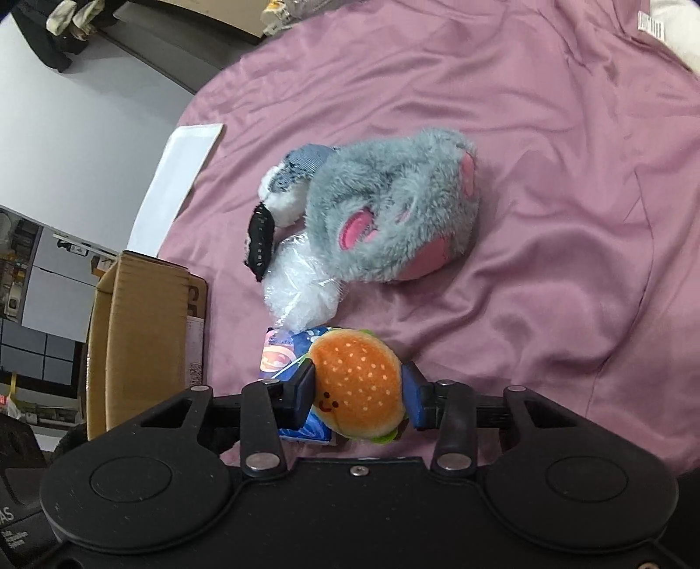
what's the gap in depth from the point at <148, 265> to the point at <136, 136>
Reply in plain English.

The point at <136, 136> sits 36.8 inches further back.

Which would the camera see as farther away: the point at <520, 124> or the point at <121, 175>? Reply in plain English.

The point at <121, 175> is further.

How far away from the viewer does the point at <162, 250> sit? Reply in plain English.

Maybe 16.0 inches.

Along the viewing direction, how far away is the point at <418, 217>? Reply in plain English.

It's about 5.6 inches away.

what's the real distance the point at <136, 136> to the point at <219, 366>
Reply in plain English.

Roughly 61.5 inches in a straight line.

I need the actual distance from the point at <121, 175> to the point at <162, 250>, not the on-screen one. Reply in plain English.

Roughly 49.0 inches.

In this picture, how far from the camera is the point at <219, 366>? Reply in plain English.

Roughly 10.5 inches from the viewpoint.

